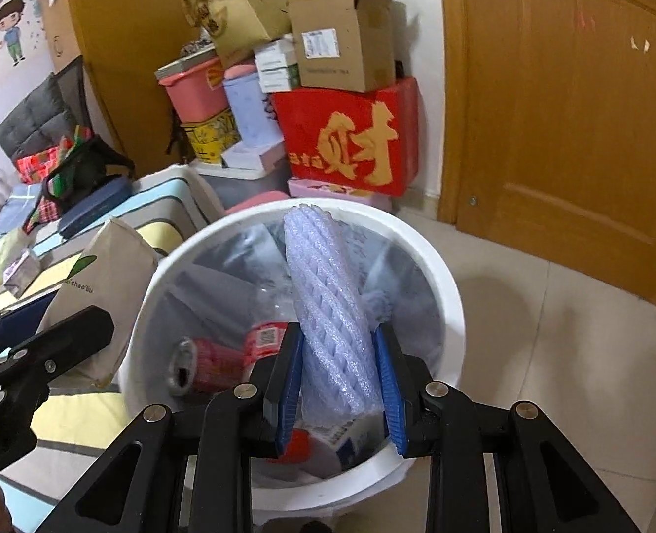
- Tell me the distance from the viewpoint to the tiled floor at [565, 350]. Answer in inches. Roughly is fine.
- 23 in
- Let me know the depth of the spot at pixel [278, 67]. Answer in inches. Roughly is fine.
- 27 in
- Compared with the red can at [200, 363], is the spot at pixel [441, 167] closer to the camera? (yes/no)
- no
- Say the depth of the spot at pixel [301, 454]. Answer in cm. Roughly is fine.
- 16 cm
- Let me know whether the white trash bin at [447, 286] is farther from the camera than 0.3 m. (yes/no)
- no
